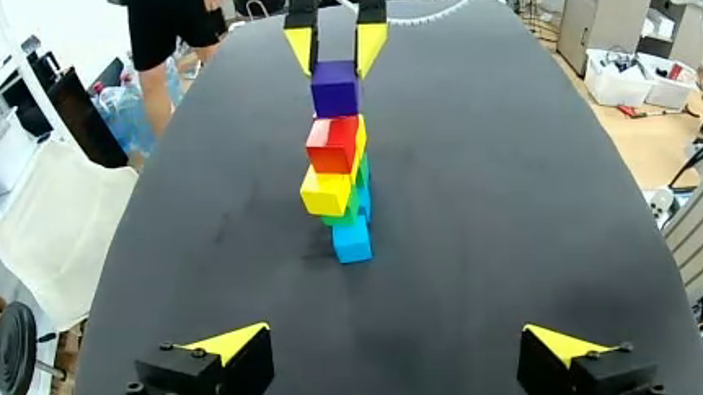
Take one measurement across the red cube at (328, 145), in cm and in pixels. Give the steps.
Physical size ≈ 3.5 cm
Edges: (307, 145), (354, 145)
Size in the image = 354 - 307 = 47 px
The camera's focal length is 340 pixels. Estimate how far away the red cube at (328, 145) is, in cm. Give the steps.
Distance from the camera = focal length · physical size / size in the image = 340 · 3.5 / 47 = 25.3 cm
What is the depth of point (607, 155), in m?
0.385
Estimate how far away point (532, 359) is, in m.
0.095
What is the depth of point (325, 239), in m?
0.333
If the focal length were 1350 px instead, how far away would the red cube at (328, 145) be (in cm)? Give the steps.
Distance from the camera = focal length · physical size / size in the image = 1350 · 3.5 / 47 = 100.5 cm
